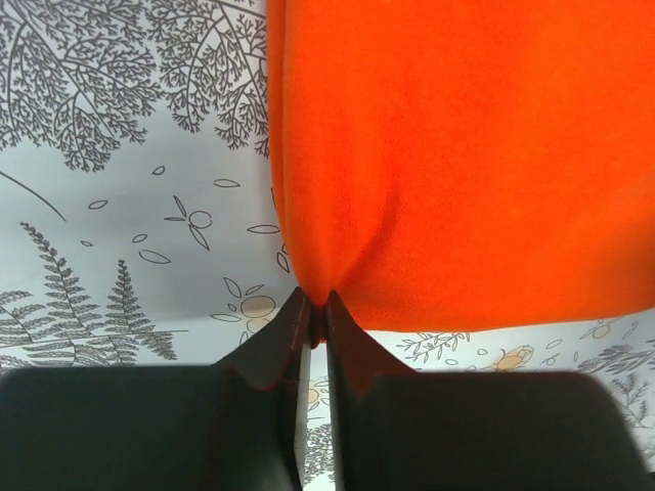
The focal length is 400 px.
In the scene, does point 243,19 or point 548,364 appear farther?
point 548,364

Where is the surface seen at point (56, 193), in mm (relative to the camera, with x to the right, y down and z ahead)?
(-75, -16, 113)

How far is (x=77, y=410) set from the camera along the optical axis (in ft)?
0.103

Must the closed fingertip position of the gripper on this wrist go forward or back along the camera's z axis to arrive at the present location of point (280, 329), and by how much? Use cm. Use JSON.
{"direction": "back", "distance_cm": 4.8}

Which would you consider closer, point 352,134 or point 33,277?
point 352,134

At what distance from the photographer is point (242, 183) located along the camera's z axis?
0.122 m

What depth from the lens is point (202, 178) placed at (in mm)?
119

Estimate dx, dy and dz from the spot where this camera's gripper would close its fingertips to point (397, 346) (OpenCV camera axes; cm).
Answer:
(3.6, 2.5, 2.7)

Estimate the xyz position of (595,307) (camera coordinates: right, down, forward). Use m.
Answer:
(0.114, 0.024, 0.164)

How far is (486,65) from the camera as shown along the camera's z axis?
0.332 ft

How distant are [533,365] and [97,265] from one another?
0.204 m

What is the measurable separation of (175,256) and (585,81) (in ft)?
0.433

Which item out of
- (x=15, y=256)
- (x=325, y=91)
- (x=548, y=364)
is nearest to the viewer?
(x=325, y=91)

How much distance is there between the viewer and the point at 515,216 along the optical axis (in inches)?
5.03

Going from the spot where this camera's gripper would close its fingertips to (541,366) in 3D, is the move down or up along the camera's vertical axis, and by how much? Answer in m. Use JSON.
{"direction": "down", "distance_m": 0.043}

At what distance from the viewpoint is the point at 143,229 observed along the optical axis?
124mm

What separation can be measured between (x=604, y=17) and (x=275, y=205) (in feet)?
0.331

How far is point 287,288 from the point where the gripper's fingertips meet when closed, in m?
0.011

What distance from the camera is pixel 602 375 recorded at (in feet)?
0.732

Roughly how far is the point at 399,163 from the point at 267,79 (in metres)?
0.042

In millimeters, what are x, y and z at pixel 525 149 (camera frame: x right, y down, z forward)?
(60, -29, 116)

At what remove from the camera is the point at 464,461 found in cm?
2.9

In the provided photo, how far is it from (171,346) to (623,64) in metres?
0.171

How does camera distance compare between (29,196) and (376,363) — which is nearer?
(376,363)

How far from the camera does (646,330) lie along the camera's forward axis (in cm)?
20.6

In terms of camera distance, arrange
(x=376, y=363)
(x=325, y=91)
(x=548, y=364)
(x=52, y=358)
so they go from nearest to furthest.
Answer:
1. (x=376, y=363)
2. (x=325, y=91)
3. (x=52, y=358)
4. (x=548, y=364)

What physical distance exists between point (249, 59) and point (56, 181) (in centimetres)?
6.4
